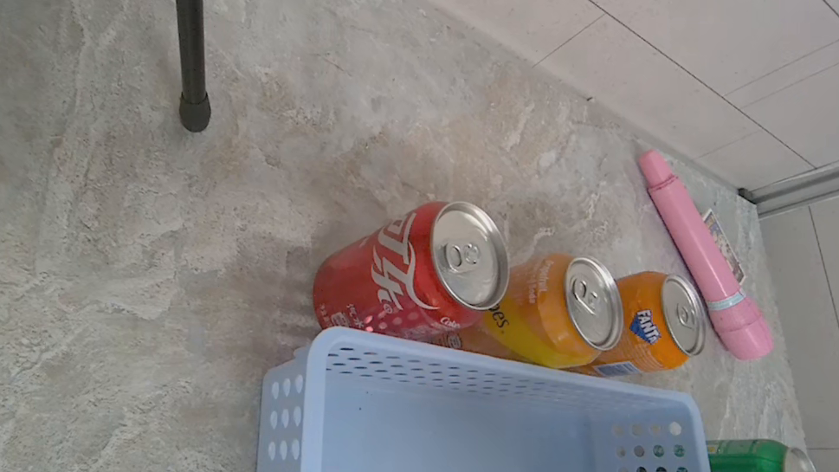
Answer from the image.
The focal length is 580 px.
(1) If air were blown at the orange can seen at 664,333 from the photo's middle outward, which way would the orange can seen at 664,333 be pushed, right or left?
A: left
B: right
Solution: B: right
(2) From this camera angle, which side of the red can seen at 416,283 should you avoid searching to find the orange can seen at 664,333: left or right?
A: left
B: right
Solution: A: left
